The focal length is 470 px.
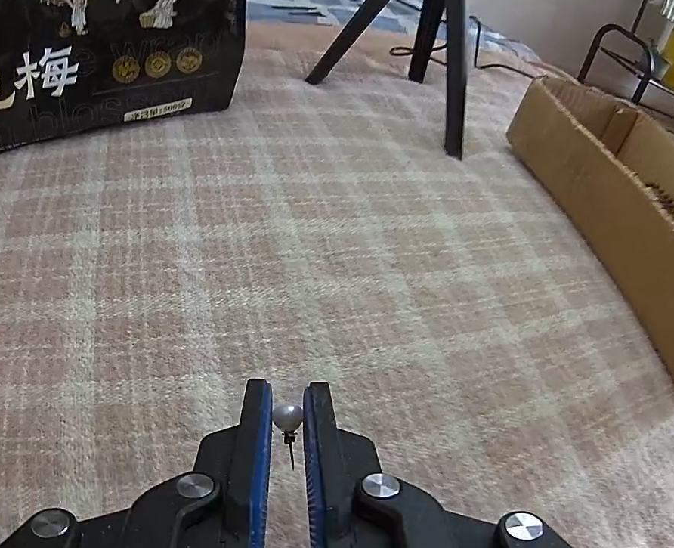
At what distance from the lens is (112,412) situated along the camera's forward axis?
0.472 feet

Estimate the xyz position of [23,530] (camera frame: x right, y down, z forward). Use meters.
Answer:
(-0.051, 0.044, 0.057)

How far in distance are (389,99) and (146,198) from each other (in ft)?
0.757

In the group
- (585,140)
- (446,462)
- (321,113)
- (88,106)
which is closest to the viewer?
(446,462)

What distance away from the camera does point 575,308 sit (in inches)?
9.38

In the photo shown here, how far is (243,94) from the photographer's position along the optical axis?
1.059 ft

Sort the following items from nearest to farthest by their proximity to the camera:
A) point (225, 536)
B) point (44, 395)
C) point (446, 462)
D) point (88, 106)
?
point (225, 536) → point (44, 395) → point (446, 462) → point (88, 106)

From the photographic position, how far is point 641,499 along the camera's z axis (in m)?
0.164

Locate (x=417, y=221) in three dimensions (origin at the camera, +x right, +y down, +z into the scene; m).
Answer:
(0.045, -0.029, 0.257)

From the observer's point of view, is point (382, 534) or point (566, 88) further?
point (566, 88)

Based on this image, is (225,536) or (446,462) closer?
(225,536)

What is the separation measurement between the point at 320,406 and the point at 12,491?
0.356 feet

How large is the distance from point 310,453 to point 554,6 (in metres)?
2.255

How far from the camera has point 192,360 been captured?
0.167 m

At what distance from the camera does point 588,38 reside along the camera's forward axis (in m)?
1.844

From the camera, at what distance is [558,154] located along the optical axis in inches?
11.69

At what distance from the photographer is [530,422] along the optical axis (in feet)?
0.595

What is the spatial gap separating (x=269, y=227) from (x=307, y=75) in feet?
0.661

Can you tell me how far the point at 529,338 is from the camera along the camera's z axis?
0.215 meters

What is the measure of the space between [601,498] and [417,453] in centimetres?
9.1

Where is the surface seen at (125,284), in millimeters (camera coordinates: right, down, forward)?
(-88, 4, 182)

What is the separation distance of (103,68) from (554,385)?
11.57 inches

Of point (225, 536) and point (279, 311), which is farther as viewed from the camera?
point (279, 311)
